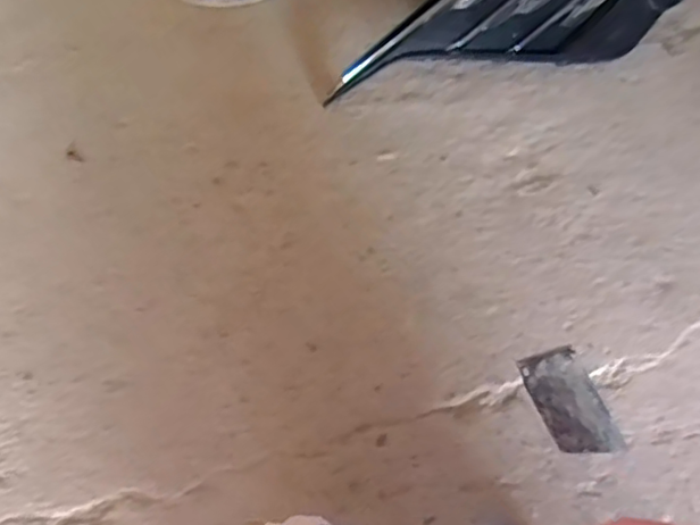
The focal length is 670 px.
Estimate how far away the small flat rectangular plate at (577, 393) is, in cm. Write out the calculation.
Endpoints: (541, 352), (597, 454)
Physical size ≈ 13.2 cm
Apparent size = sqrt((597 - 541)^2 + (454 - 352)^2) = 116 px
Distance from the camera = focal length * physical size / apparent size = 670 * 13.2 / 116 = 76.2 cm
